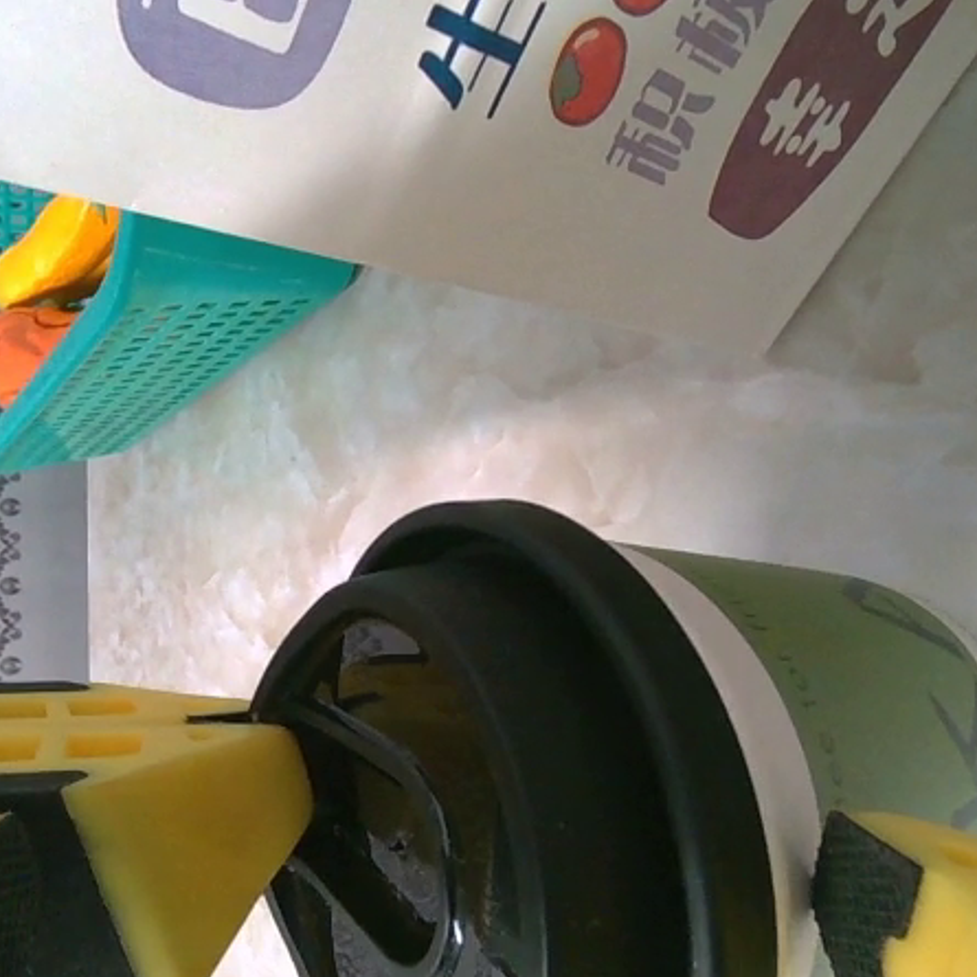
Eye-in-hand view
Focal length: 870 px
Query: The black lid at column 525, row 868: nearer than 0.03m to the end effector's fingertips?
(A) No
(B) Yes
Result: B
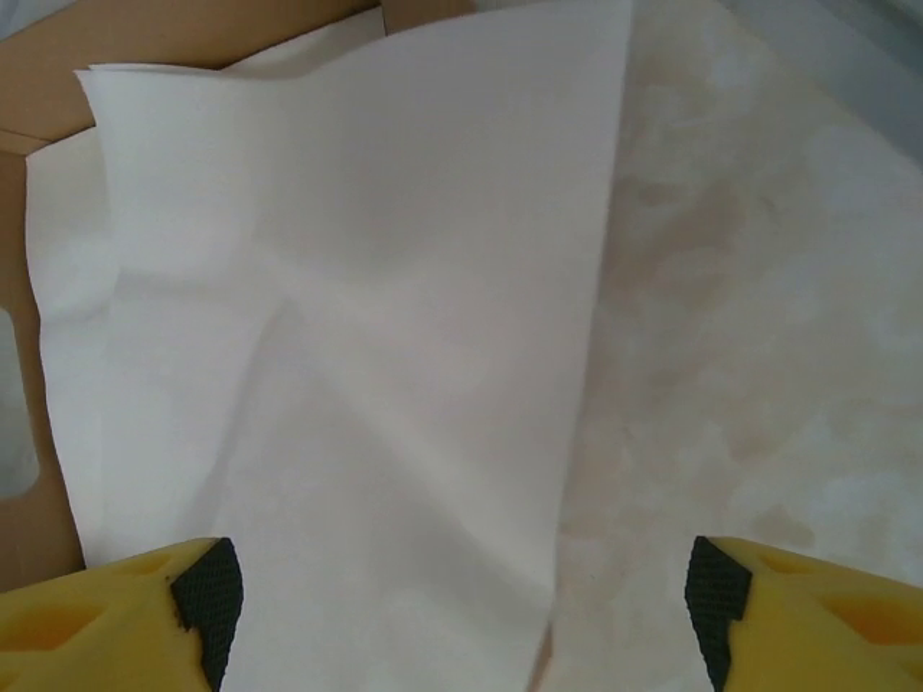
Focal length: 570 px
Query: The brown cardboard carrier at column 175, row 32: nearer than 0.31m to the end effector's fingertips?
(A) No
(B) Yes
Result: B
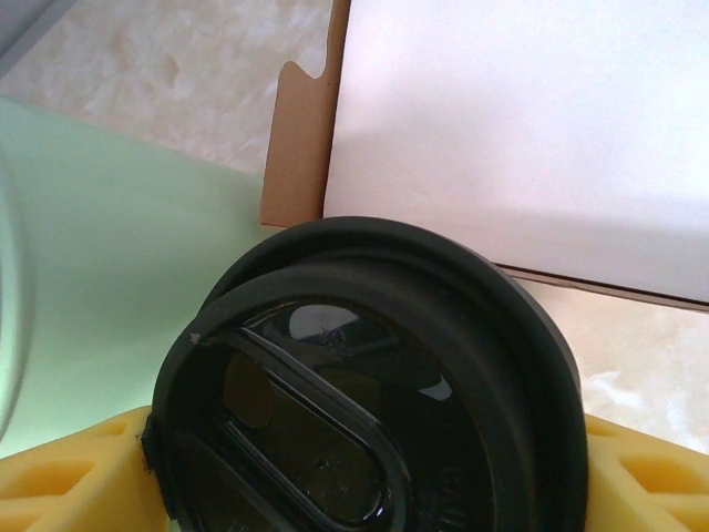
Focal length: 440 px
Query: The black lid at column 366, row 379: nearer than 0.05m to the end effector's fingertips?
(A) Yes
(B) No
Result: A
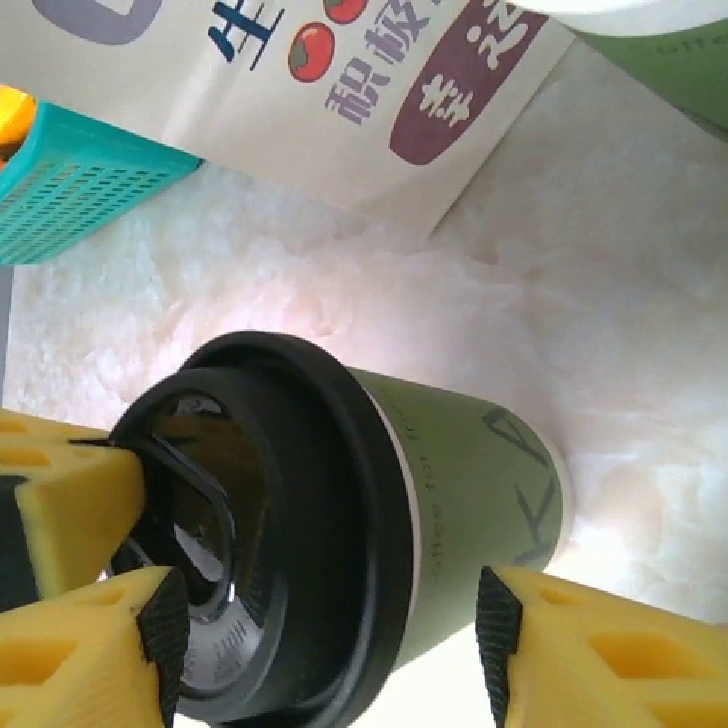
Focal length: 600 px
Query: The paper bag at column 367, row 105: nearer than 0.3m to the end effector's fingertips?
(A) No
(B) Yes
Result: B
